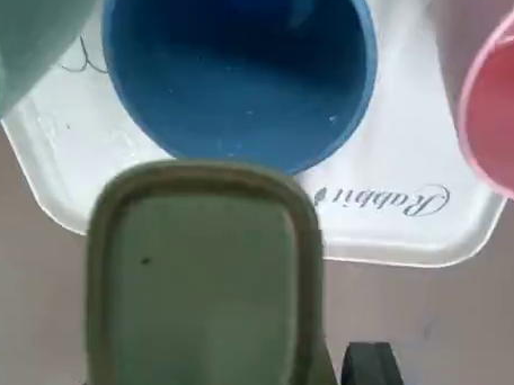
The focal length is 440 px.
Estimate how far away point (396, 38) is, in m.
0.21
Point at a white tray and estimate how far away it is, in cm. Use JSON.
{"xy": [397, 197], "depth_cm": 28.0}
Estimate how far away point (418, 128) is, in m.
0.25
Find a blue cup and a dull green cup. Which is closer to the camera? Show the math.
Blue cup: pixel (241, 59), depth: about 19.7 cm
Dull green cup: pixel (3, 6), depth: about 12.9 cm
Depths: 12.9 < 19.7
Closer: dull green cup
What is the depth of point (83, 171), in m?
0.29
